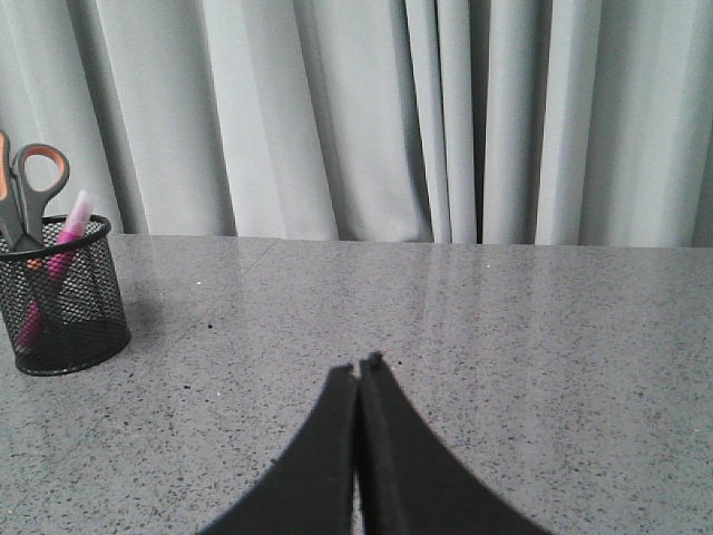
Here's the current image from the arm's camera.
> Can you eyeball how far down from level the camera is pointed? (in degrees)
~22 deg
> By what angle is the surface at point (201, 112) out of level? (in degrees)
~87 deg
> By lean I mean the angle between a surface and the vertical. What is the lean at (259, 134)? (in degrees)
~3 deg
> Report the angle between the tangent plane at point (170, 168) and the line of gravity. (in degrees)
~2 deg
